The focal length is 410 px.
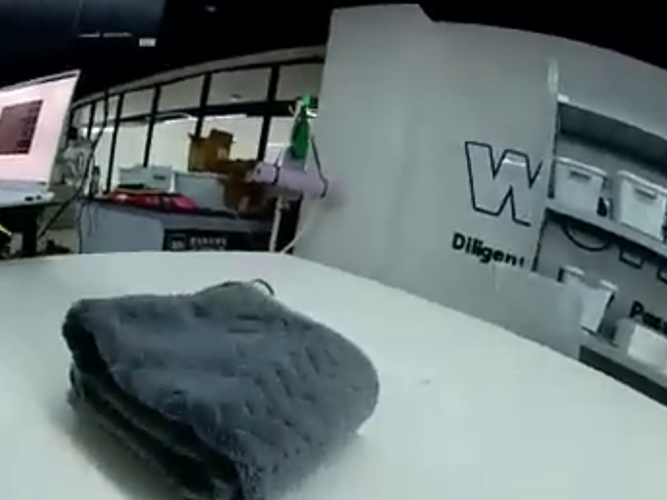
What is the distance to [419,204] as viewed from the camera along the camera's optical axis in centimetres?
269.0

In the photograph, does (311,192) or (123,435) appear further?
(311,192)

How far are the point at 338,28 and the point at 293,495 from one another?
3.399 meters

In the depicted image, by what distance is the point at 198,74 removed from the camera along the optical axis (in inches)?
178.96

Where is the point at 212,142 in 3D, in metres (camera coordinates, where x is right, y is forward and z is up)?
(-0.852, 2.879, 0.827)

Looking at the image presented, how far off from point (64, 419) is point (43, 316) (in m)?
0.228

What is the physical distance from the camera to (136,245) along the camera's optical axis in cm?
230.1

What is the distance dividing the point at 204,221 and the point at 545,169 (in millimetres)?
2009

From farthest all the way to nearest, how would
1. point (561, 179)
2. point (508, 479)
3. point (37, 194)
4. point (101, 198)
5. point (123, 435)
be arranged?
point (101, 198) > point (561, 179) > point (37, 194) > point (508, 479) > point (123, 435)

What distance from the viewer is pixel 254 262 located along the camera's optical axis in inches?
39.39

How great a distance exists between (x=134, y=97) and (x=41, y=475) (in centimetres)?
616.5

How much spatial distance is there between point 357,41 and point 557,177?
1835 millimetres

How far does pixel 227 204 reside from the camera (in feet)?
9.443

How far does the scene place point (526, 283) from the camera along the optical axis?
4.699 feet

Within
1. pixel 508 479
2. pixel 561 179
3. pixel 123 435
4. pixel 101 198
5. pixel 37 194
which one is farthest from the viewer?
pixel 101 198

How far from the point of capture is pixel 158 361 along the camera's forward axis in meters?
0.216

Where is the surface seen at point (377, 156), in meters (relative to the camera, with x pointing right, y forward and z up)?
(0.325, 2.838, 0.667)

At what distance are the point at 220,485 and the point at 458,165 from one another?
265.6 centimetres

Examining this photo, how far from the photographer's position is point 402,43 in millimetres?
2742

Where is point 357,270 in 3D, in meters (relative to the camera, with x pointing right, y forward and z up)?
(0.170, 2.865, -0.139)

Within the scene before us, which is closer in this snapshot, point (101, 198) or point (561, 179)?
point (561, 179)

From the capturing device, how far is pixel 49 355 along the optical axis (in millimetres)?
303

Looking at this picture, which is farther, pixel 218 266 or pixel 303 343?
pixel 218 266
